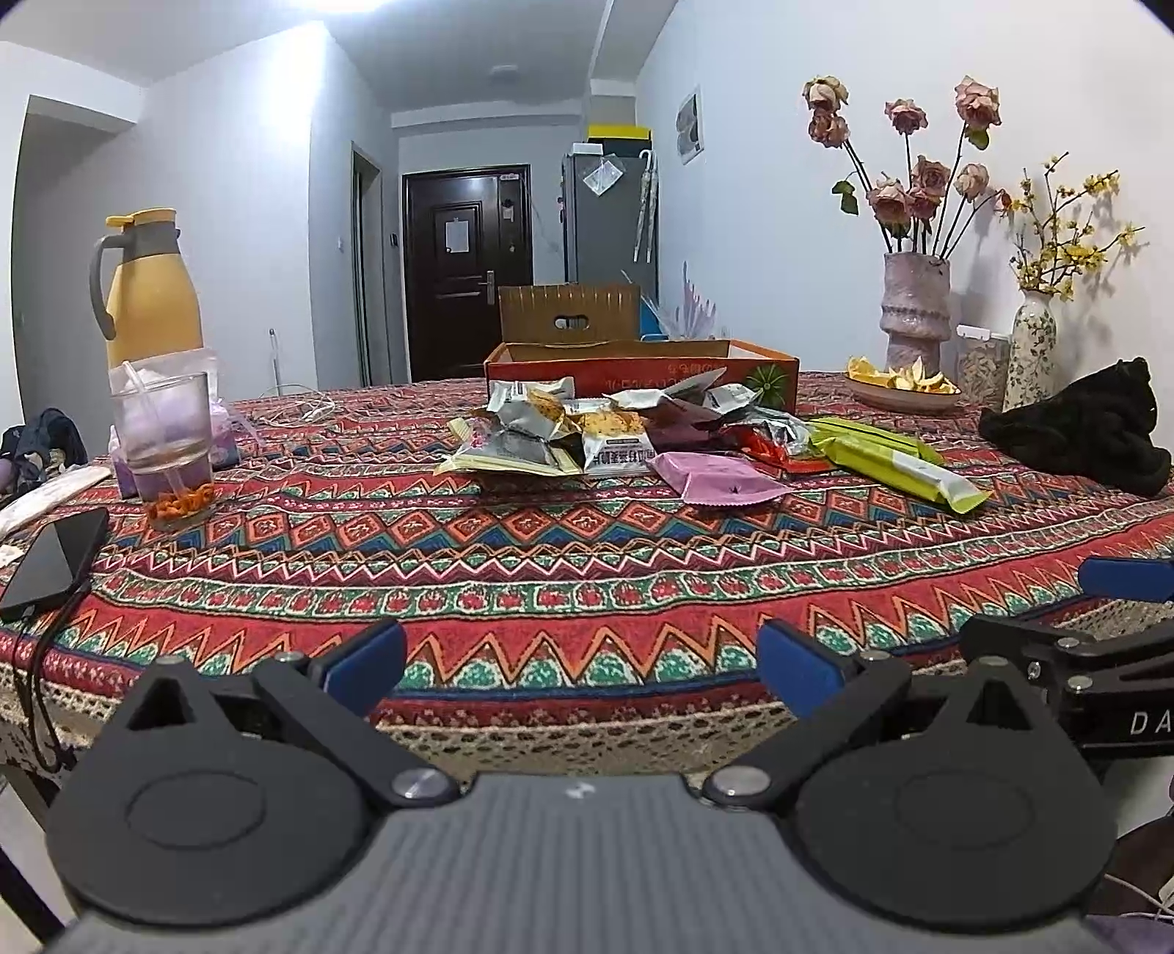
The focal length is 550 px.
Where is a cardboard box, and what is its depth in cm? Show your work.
Pixel: (536, 312)
Endpoints: (500, 314), (639, 314)
Apparent size = 639 - 500 = 139 px
True size ≈ 37.7 cm
Distance = focal length * true size / apparent size = 550 * 37.7 / 139 = 149.2 cm
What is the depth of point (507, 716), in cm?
17.9
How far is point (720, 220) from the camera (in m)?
2.012
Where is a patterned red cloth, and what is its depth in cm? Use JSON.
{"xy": [544, 601], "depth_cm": 24.4}
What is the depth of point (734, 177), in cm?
178.7
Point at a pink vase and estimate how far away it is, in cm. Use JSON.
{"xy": [915, 306], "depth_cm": 75.2}
